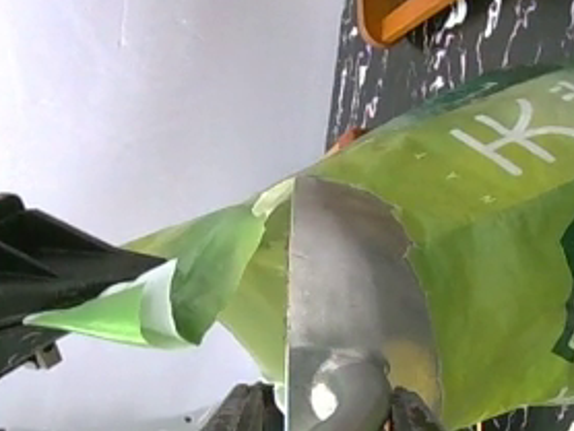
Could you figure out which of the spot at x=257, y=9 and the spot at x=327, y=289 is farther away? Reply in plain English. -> Checking the spot at x=257, y=9 against the spot at x=327, y=289, the farther from the camera turns out to be the spot at x=257, y=9.
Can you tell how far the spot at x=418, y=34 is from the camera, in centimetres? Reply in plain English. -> The depth of the spot at x=418, y=34 is 68.3 centimeters.
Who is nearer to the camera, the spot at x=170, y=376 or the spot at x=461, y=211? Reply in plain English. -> Comparing the spot at x=170, y=376 with the spot at x=461, y=211, the nearer to the camera is the spot at x=461, y=211.
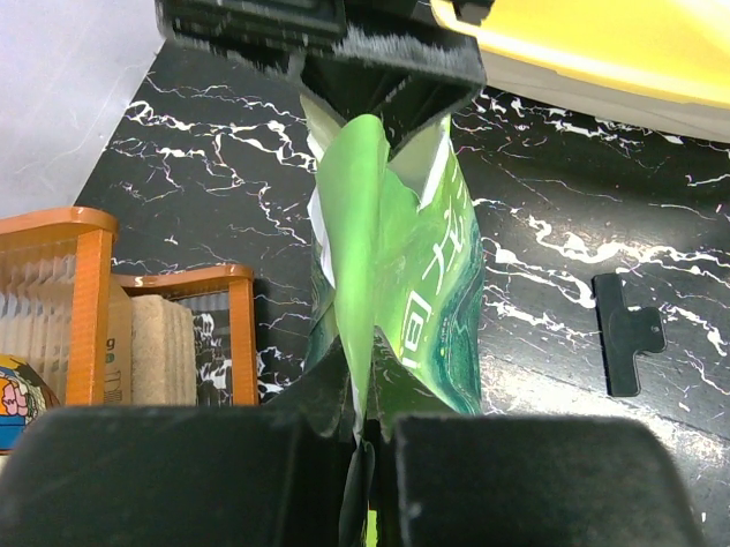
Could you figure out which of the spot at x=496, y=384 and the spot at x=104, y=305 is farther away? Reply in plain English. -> Checking the spot at x=496, y=384 against the spot at x=104, y=305, the farther from the camera turns out to be the spot at x=496, y=384.
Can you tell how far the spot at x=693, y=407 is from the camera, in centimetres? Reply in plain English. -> The depth of the spot at x=693, y=407 is 34.4 centimeters.
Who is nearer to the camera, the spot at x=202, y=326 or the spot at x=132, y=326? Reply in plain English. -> Comparing the spot at x=202, y=326 with the spot at x=132, y=326, the nearer to the camera is the spot at x=132, y=326.
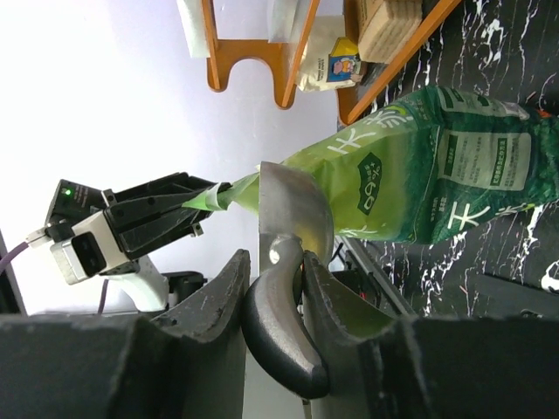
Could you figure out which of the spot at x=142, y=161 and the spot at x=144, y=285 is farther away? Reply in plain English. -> Checking the spot at x=142, y=161 against the spot at x=144, y=285, the farther from the camera turns out to be the spot at x=142, y=161.
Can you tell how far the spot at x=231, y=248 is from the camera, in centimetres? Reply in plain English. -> The depth of the spot at x=231, y=248 is 102.8 centimeters.
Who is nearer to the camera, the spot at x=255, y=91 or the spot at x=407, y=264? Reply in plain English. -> Comparing the spot at x=255, y=91 with the spot at x=407, y=264, the nearer to the camera is the spot at x=407, y=264.
